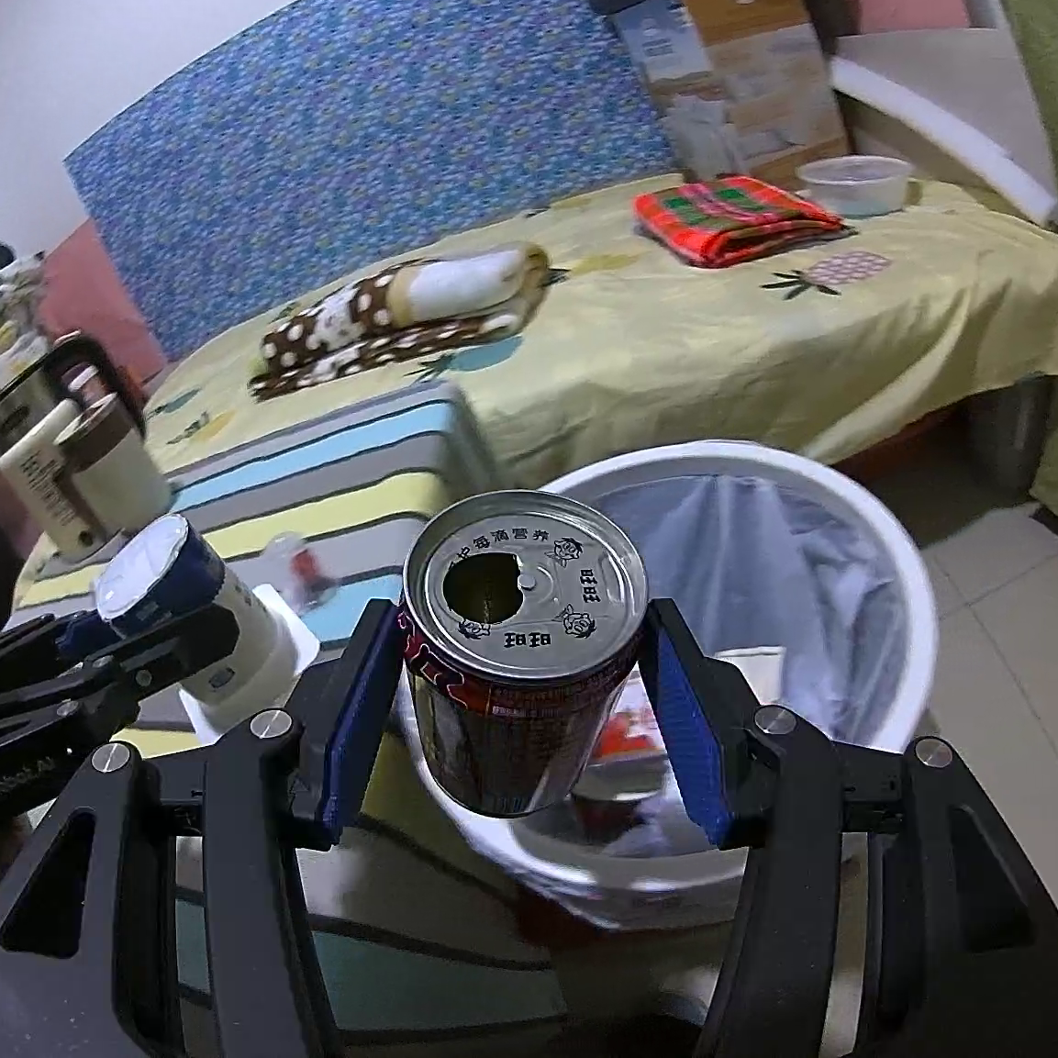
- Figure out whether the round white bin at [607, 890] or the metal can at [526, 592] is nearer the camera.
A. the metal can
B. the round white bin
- A.
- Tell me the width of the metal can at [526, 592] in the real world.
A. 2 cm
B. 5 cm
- B.
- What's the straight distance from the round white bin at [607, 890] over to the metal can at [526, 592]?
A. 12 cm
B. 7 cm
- A.
